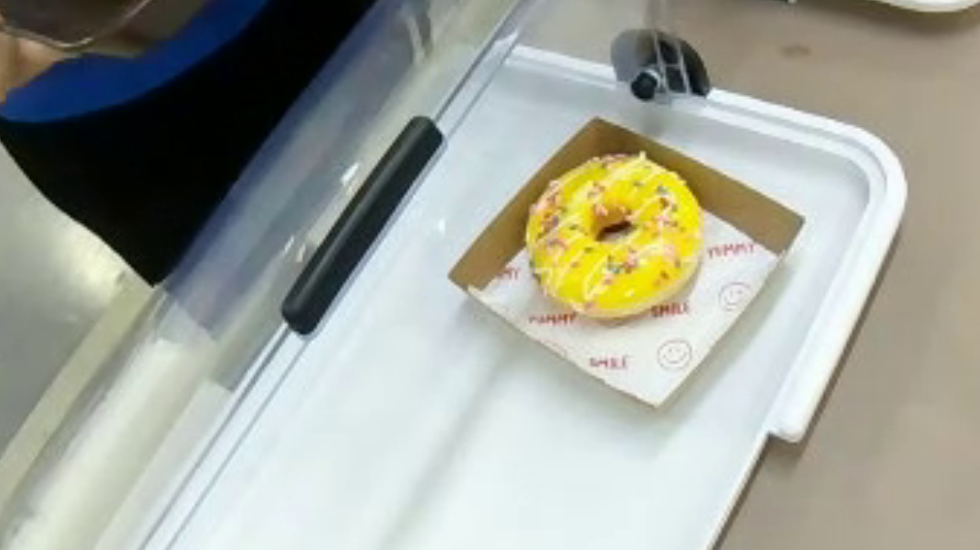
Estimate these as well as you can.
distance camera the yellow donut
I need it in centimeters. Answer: Roughly 54.7 cm
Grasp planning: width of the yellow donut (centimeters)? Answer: Roughly 9.3 cm
